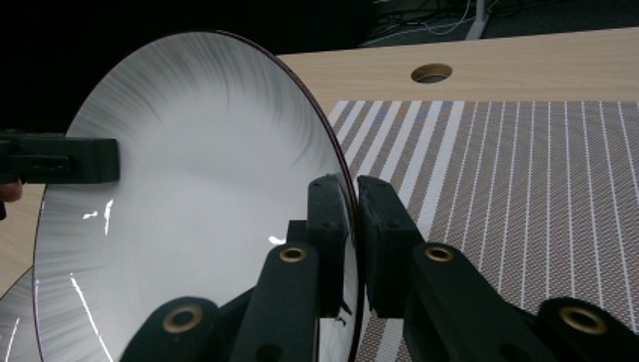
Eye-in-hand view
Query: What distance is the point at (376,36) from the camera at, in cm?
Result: around 201.7 cm
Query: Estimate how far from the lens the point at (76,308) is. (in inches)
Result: around 6.5 in
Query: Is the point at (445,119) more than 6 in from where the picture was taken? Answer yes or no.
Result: yes
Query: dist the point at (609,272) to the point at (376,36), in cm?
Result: around 205.7 cm
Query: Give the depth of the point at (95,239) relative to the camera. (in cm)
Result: around 17.7 cm
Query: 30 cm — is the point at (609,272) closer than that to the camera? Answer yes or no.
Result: yes
